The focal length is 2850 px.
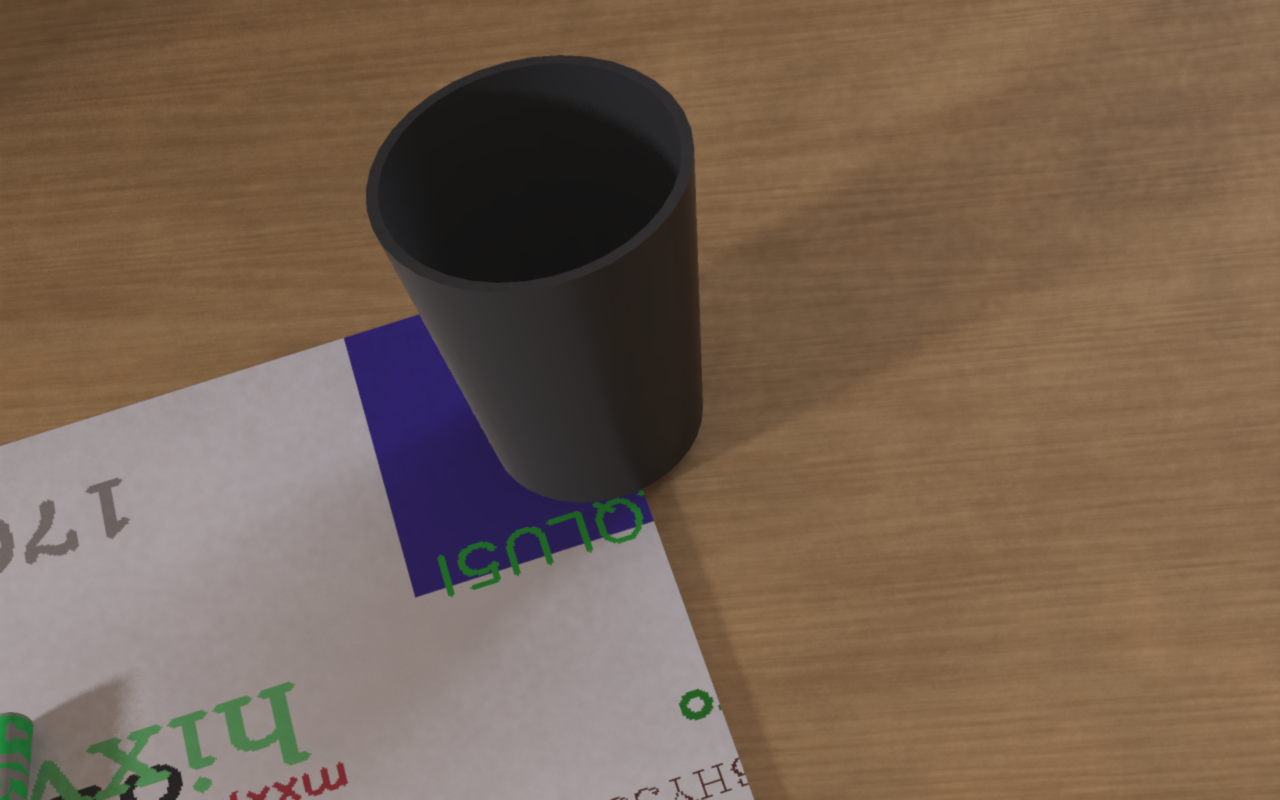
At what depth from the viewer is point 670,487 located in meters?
0.735

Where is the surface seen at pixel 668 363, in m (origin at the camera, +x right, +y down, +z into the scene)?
(0.007, -0.009, 0.702)

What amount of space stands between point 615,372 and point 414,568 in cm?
8.1

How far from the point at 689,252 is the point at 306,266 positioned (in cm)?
16.4

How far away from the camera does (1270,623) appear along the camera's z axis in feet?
2.217

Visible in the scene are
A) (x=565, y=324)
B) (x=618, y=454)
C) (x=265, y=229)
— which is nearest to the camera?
(x=565, y=324)

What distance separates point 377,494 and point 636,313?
107 millimetres

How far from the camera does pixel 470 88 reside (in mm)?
707

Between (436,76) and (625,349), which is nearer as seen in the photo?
(625,349)

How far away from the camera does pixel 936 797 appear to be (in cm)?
66.0

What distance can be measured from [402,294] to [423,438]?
0.188ft

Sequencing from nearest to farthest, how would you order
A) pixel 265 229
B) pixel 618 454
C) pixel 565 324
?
pixel 565 324 → pixel 618 454 → pixel 265 229

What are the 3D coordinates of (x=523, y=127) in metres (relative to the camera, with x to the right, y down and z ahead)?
(-0.029, -0.069, 0.719)

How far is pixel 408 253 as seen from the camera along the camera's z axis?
0.699 m

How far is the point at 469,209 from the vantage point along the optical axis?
72.5 centimetres

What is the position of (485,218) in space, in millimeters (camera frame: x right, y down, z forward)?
(-40, -46, 730)

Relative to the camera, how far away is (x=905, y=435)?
733mm

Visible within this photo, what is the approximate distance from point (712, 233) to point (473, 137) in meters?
0.101

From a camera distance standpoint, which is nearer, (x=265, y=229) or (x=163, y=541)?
(x=163, y=541)

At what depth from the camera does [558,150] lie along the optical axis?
723mm

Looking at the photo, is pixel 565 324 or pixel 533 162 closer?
pixel 565 324

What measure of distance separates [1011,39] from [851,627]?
212 mm

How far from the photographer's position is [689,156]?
2.217 feet
